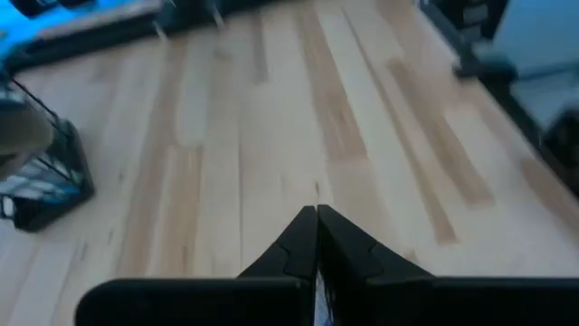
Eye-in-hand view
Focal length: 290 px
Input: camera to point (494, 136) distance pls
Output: Maybe 27.7 centimetres.
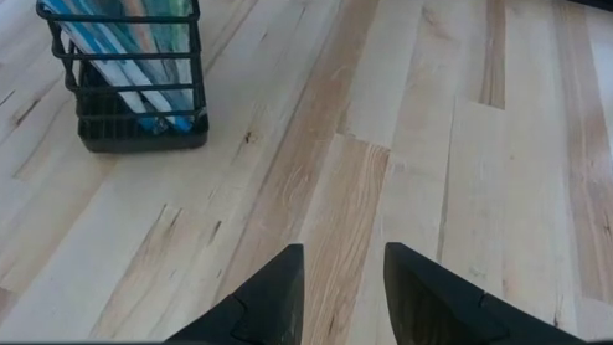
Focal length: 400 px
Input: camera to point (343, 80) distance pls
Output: Maybe 34.1 centimetres.
